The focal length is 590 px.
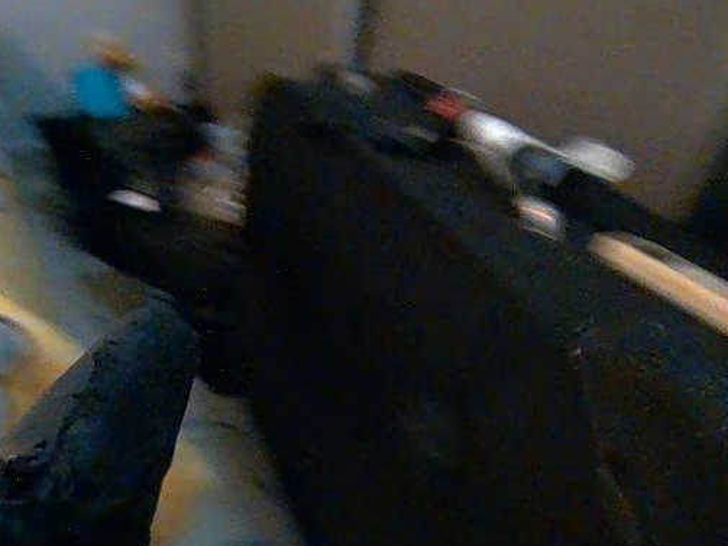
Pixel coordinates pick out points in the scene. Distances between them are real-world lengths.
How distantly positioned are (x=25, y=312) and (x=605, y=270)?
0.40 m

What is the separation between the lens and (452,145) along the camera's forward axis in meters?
0.59

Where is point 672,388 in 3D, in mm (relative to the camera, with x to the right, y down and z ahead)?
(39, 15, 75)

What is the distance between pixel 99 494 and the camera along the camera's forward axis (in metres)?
0.06

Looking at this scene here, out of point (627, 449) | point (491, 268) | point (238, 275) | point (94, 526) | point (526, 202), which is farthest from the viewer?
point (238, 275)

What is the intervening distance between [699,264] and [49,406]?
0.47 meters

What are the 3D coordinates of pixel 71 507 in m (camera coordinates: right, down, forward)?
(-0.030, 0.024, 0.059)

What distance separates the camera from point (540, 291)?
1.270ft

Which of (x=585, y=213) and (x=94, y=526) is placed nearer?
(x=94, y=526)

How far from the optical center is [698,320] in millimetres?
396

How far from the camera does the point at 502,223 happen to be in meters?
0.46

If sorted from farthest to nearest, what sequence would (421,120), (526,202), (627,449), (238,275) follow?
(238,275) > (421,120) > (526,202) > (627,449)

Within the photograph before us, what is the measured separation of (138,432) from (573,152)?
57.7cm

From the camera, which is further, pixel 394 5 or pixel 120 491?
pixel 394 5

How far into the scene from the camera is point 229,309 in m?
0.94

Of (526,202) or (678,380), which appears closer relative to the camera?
(678,380)

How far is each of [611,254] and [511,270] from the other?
8.5 cm

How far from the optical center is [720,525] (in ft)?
0.22

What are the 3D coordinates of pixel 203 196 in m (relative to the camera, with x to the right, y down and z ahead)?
(-0.285, -0.133, 1.040)

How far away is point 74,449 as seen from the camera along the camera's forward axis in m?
0.06

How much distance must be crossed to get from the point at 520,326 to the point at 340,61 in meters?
0.79

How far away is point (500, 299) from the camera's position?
1.300ft

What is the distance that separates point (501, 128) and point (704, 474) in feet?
1.64
